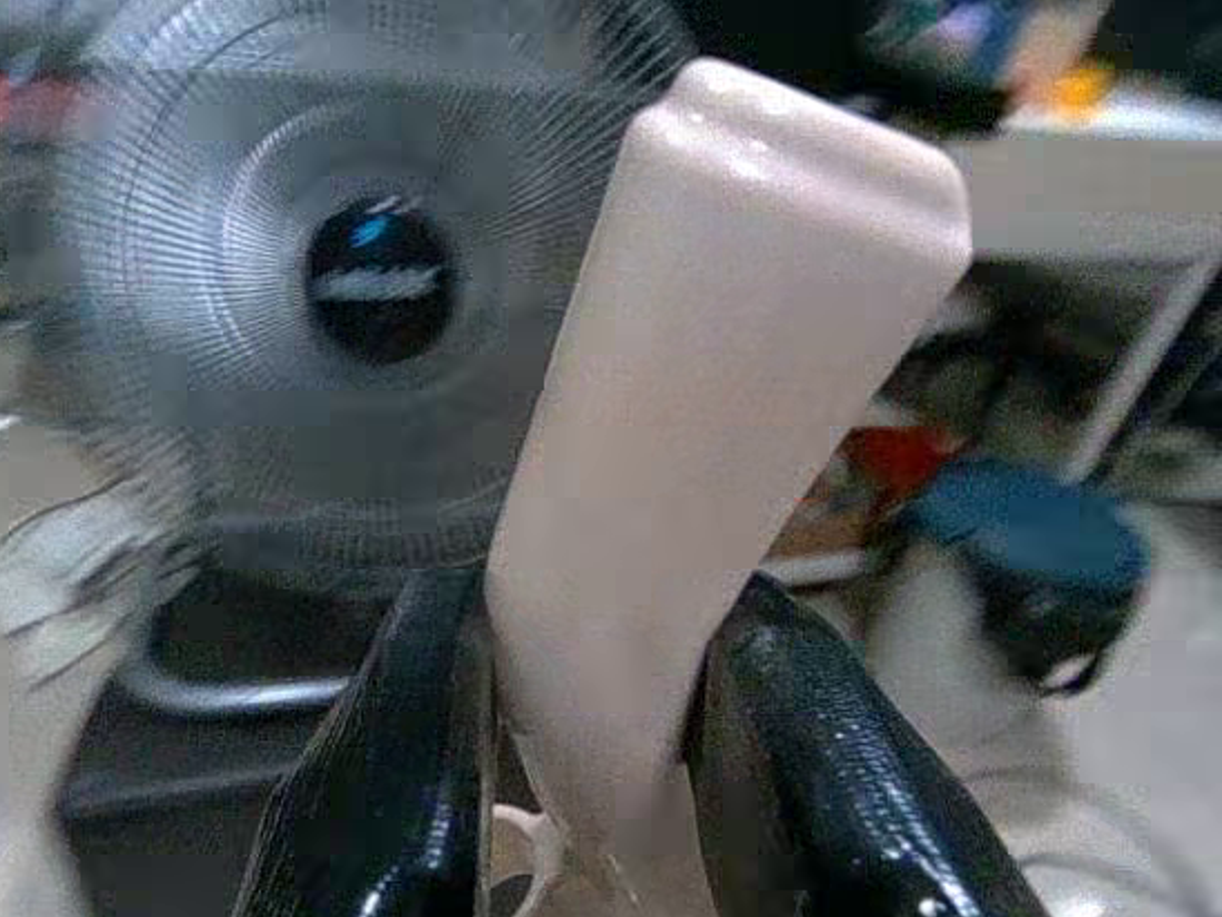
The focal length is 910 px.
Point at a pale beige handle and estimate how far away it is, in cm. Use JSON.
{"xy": [723, 378], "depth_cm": 6.6}
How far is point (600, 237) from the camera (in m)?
0.070
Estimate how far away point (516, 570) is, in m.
0.080
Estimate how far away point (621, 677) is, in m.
0.078
